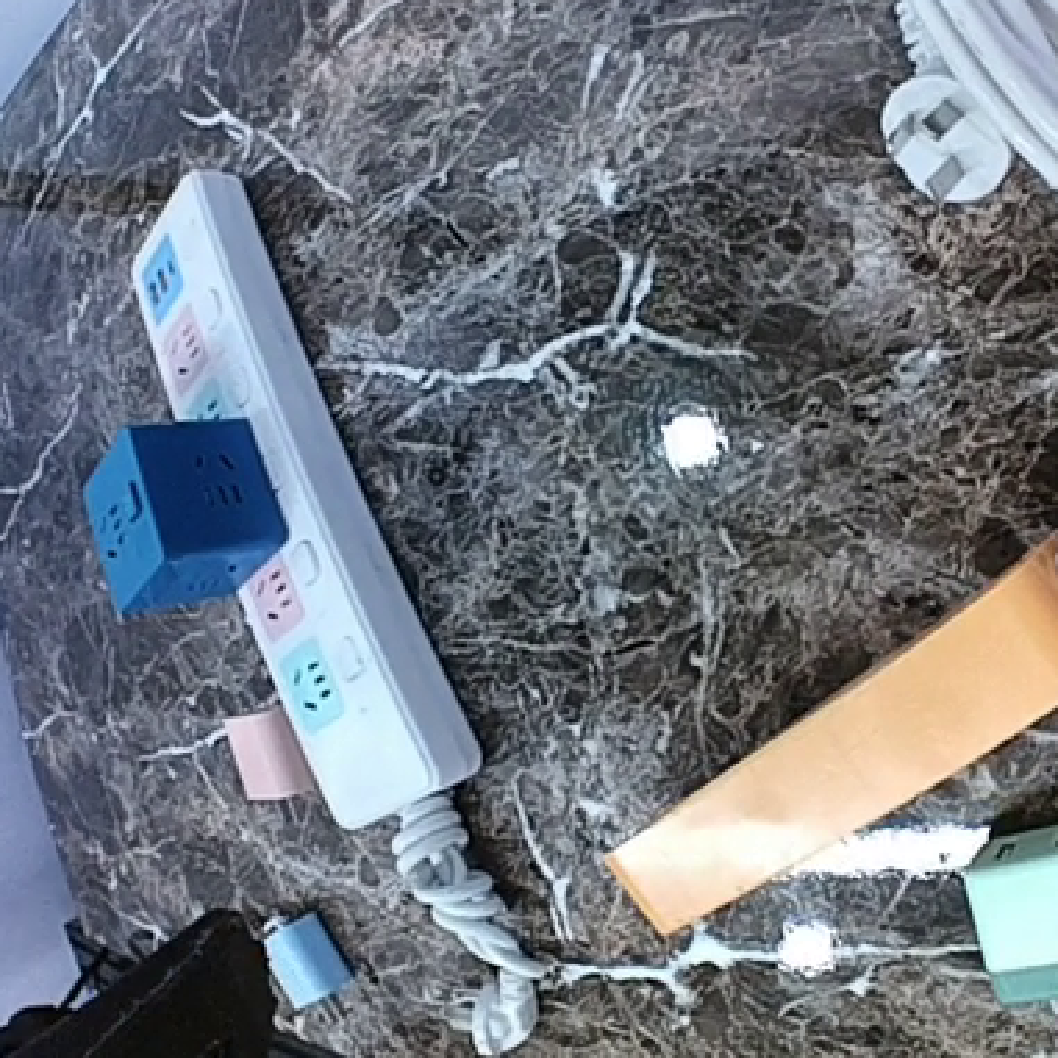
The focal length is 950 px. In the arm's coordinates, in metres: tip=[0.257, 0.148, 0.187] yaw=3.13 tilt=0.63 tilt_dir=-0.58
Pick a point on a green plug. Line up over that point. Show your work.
Green plug: at (1048, 906)
Where the gripper would land: (979, 666)
Error right in the picture ~ 0.021 m
Error up in the picture ~ -0.072 m
Picture right, in the arm's axes = (cos(yaw), sin(yaw)) = (cos(3.13), sin(3.13)) = (-1.000, 0.012)
Picture up, in the arm's axes = (-sin(yaw), cos(yaw)) = (-0.012, -1.000)
Move = error right * picture right + error up * picture up = 0.021 * (-1.000, 0.012) + (-0.072) * (-0.012, -1.000) = (-0.020, 0.072) m
Target = tip + move = (0.257, 0.148) + (-0.020, 0.072) = (0.237, 0.220) m
Length of the move = sqrt((-0.020)**2 + 0.072**2) = 0.075 m
Lined up before the move (within 0.02 m)? 0.075 >= 0.02, so no
